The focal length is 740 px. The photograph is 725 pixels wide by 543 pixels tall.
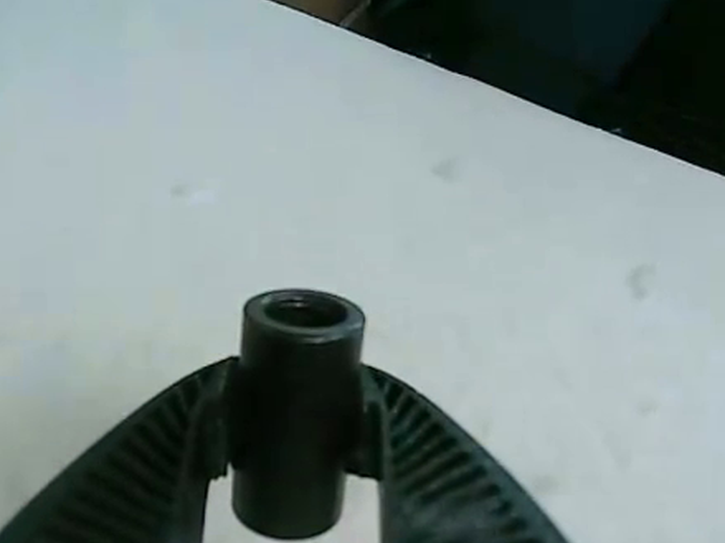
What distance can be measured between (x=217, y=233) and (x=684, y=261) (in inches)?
9.12

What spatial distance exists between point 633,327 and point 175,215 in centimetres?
21.5

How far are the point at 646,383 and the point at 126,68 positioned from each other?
32.5cm

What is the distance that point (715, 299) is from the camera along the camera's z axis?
0.364m

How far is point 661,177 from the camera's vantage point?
0.431 metres

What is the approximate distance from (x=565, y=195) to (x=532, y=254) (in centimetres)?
5.7

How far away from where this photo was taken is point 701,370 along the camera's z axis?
1.082 feet

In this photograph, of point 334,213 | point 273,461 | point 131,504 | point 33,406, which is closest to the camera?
point 131,504

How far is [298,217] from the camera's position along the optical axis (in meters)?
0.358

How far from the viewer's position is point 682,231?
0.399 meters

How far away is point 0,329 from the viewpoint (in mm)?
284

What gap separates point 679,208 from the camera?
0.413 m

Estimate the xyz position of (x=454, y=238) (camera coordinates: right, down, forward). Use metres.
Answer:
(0.045, -0.016, 0.365)

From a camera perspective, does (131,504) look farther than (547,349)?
No

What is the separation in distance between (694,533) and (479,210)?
177 mm

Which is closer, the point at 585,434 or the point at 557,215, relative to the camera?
the point at 585,434

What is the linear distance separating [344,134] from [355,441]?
306mm

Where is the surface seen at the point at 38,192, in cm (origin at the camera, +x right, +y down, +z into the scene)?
(-15.2, -3.7, 34.2)

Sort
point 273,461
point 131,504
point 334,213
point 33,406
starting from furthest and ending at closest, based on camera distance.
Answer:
1. point 334,213
2. point 33,406
3. point 273,461
4. point 131,504

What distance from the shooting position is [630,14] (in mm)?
629

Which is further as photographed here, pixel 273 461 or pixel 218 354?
pixel 218 354

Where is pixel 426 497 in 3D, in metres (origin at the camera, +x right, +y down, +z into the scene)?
(0.008, 0.029, 0.097)

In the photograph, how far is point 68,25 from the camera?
45.5 cm
